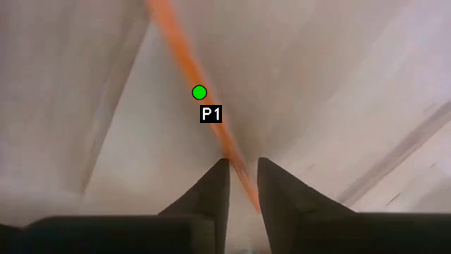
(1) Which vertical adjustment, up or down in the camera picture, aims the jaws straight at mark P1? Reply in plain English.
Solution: That's a move up.
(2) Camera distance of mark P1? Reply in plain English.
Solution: It's roughly 8.9 cm from the lens.
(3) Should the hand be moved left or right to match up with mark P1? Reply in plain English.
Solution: Mark P1? left.
